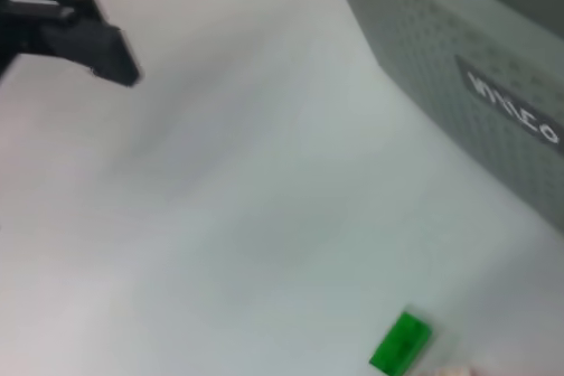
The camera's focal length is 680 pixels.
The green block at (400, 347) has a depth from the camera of 33 cm.
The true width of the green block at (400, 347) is 2 cm.
